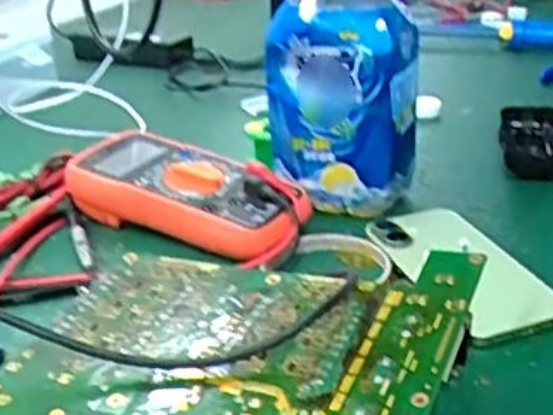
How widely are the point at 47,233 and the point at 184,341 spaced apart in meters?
0.246

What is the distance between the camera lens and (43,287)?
1.739 feet

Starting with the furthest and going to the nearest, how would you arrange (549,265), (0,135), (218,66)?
(218,66) > (0,135) > (549,265)

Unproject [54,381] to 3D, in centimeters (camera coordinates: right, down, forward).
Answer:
(-10.0, 7.9, 37.8)

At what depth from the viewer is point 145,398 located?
0.360 meters

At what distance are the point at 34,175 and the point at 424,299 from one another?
1.308 feet

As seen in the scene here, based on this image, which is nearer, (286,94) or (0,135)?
(286,94)

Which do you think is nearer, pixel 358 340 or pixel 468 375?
pixel 358 340

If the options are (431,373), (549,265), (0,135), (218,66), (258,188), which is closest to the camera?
(431,373)

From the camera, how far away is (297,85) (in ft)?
1.902

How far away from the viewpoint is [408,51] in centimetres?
56.2

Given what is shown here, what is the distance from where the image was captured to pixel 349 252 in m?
0.549

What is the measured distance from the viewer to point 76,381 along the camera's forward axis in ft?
1.235

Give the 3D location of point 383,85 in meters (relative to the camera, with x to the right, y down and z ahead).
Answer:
(0.071, -0.080, 0.546)

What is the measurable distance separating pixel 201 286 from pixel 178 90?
0.488 m

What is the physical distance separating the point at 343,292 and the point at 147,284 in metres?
0.106

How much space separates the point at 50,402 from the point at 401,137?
0.319m

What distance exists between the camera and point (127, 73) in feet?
3.077

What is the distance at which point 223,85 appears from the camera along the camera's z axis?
87.1 centimetres

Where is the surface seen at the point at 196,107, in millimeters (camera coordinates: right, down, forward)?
(-79, -100, 835)

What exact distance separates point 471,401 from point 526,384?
34 millimetres

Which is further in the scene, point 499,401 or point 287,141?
point 287,141

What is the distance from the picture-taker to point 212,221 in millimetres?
547
